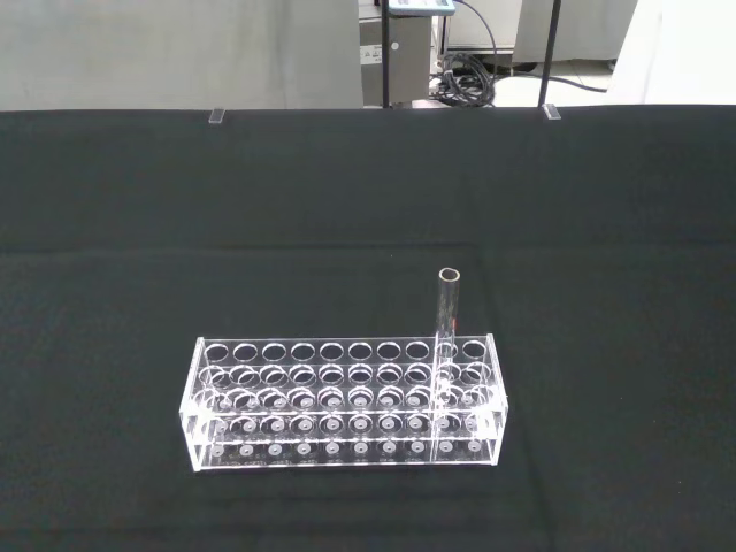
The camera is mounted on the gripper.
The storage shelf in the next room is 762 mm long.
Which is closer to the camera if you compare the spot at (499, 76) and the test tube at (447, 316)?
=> the test tube at (447, 316)
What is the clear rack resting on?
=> A black cloth
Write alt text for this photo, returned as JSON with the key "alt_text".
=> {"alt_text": "A clear plastic rack holding a single glass tube on a black cloth, with cables in the background"}
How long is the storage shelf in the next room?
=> The storage shelf in the next room is 762 mm long.
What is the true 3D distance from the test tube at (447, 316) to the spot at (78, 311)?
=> 39.5 cm
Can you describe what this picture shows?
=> A transparent rack with rows of round holes stands on a black cloth with one clear tube in it, and a coil of dark cable and some equipment are visible behind.
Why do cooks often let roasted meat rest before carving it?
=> Resting helps the meat keep more of its juices when it is cut.
